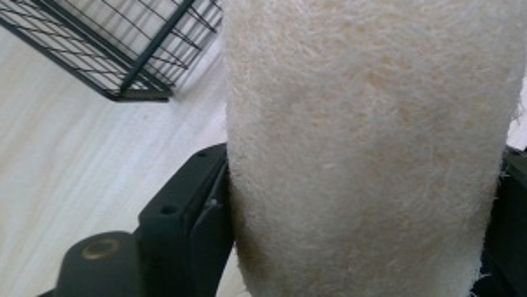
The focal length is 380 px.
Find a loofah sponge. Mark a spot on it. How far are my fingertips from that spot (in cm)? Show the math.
Where the fingertips would meet: pixel (351, 168), depth ≈ 11.4 cm
Loofah sponge: pixel (377, 21), depth ≈ 5.6 cm
Ahead = object depth − fingertip depth = 5.6 − 11.4 = -5.8 cm
Right of the fingertips ≈ -0.1 cm
Down from the fingertips ≈ -2.6 cm
Total distance = √(ahead² + right² + down²) = √((-5.8)² + (-0.1)² + (-2.6)²) = 6.4 cm
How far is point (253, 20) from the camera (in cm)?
6.2
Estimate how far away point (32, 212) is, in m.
0.227
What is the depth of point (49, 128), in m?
0.223
